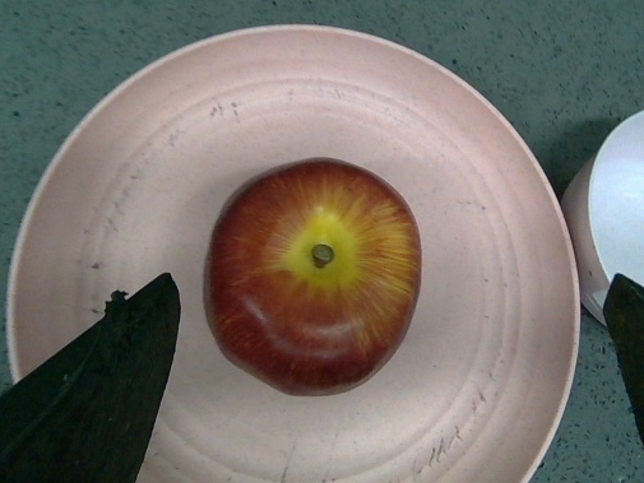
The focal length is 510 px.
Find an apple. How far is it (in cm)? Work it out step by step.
Position in the image: (315, 256)
Edges: (312, 159), (312, 394)
Apparent size = 394 − 159 = 235 px
Physical size ≈ 7.3 cm
Distance from the camera = focal length × physical size / apparent size = 510 × 7.3 / 235 = 15.8 cm
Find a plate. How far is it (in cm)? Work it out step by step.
Position in the image: (457, 421)
Edges: (13, 261), (573, 261)
Apparent size = 573 − 13 = 560 px
Physical size ≈ 22.2 cm
Distance from the camera = focal length × physical size / apparent size = 510 × 22.2 / 560 = 20.2 cm
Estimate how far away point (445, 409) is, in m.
0.216
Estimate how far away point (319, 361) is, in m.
0.148
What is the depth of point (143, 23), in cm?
25.4
